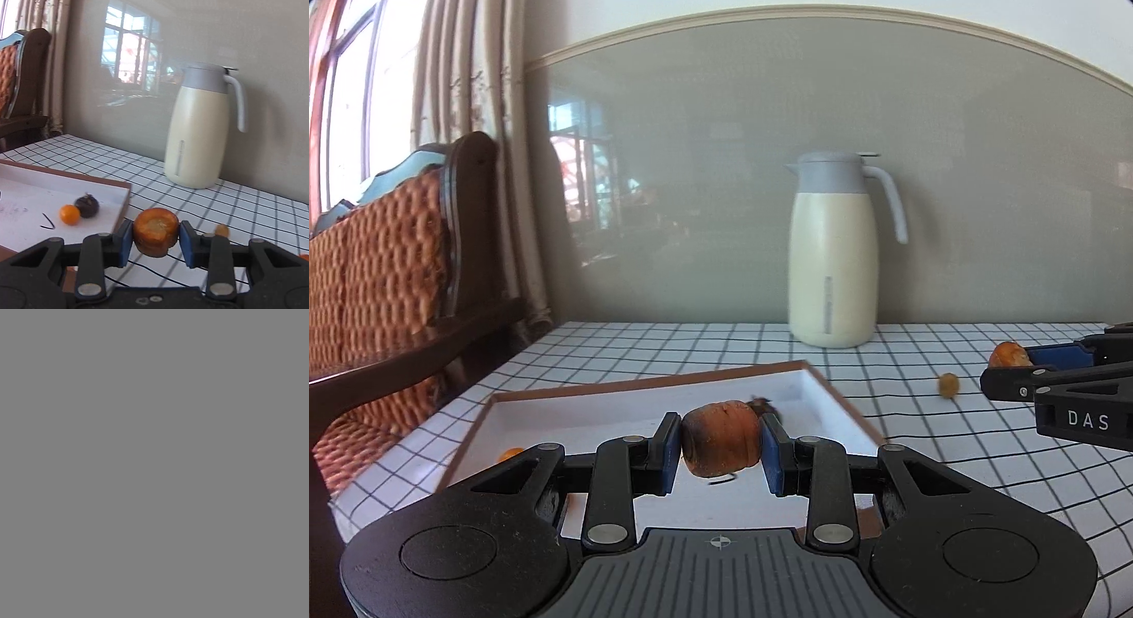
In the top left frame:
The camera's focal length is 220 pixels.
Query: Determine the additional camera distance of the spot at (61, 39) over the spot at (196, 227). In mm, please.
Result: Approximately 354 millimeters
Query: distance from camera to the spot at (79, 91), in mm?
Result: Approximately 788 millimeters
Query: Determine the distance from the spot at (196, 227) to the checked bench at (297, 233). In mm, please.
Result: Approximately 215 millimeters
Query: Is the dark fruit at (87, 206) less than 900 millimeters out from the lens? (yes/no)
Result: Yes
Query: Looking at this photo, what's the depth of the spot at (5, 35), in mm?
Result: Approximately 1175 millimeters
